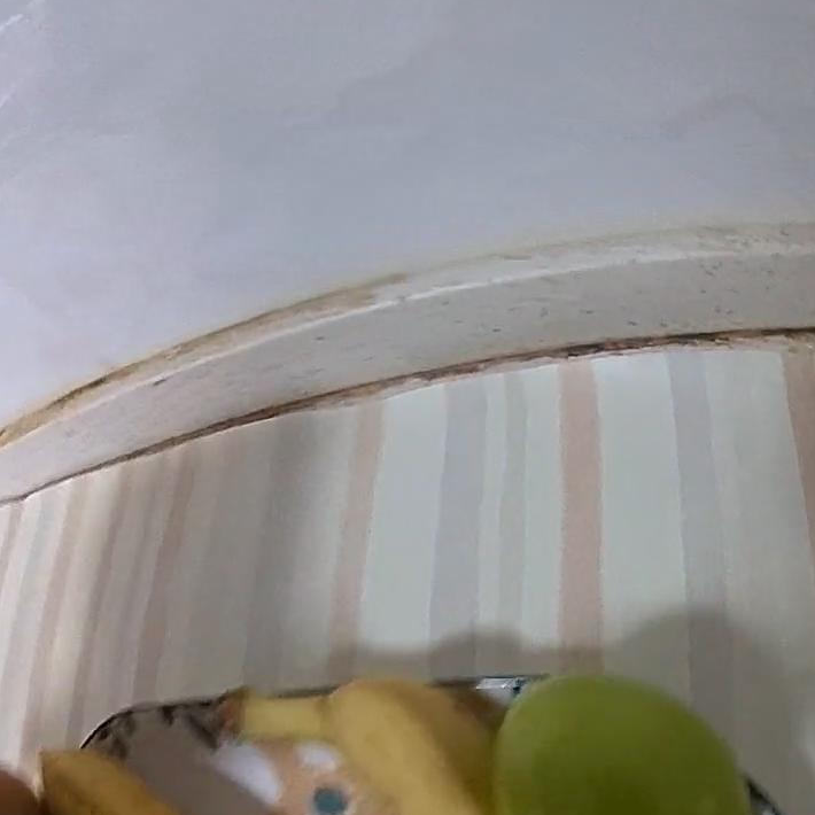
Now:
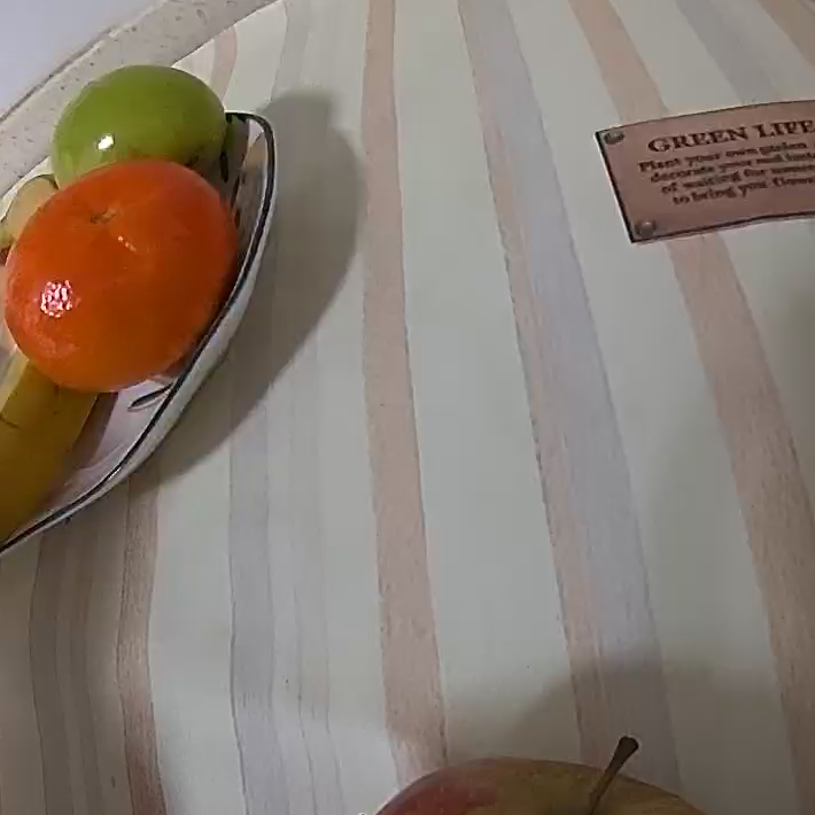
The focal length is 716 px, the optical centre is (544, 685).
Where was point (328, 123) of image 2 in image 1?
[792, 738]
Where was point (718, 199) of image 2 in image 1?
out of view
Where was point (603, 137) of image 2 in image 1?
out of view
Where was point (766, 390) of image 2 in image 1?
out of view
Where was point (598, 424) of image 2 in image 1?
out of view
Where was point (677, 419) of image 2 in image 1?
out of view
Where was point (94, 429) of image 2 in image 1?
out of view
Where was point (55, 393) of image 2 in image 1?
out of view
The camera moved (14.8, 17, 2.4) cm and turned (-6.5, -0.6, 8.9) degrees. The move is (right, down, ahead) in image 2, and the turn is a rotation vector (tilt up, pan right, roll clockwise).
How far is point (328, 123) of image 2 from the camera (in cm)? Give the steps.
Match in image 1: (792, 738)
Lens distortion: too large to triangulate
Estimated depth ~ 17.8 cm
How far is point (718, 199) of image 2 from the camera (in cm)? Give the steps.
Match in image 1: out of view, so can't triangulate
Estimated depth ~ 14.0 cm
